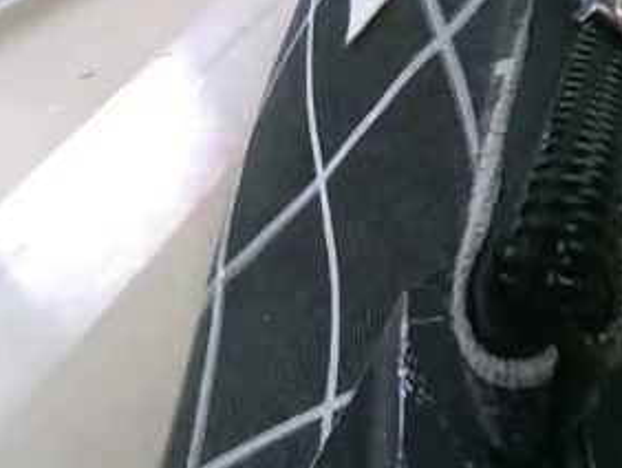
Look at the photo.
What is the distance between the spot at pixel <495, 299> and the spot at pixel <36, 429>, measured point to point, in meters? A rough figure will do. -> 0.14
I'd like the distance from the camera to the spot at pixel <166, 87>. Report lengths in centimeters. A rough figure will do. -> 25
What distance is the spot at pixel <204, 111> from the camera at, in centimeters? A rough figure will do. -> 24
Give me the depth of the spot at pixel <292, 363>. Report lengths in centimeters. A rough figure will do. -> 13
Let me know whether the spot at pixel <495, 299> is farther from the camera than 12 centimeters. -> No
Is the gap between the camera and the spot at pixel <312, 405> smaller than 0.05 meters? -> No
